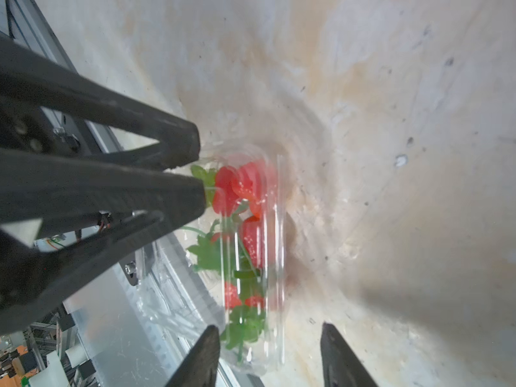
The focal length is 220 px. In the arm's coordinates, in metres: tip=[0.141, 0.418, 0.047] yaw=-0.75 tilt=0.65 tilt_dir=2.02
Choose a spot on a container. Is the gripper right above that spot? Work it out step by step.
Container: at (228, 255)
Spot straight below the gripper: (303, 290)
Error right in the image ≈ -0.030 m
Error up in the image ≈ 0.020 m
Image right, in the arm's axes = (cos(yaw), sin(yaw)) = (cos(-0.75), sin(-0.75)) = (0.732, -0.682)
Image up, in the arm's axes = (-sin(yaw), cos(yaw)) = (0.682, 0.732)
Move = error right * image right + error up * image up = -0.030 * (0.732, -0.682) + 0.020 * (0.682, 0.732) = (-0.008, 0.035) m
Goal = tip + move = (0.141, 0.418) + (-0.008, 0.035) = (0.133, 0.453) m
Length of the move = sqrt((-0.008)^2 + 0.035^2) = 0.036 m
Lined up (within 0.02 m)? 0.036 >= 0.02, so no
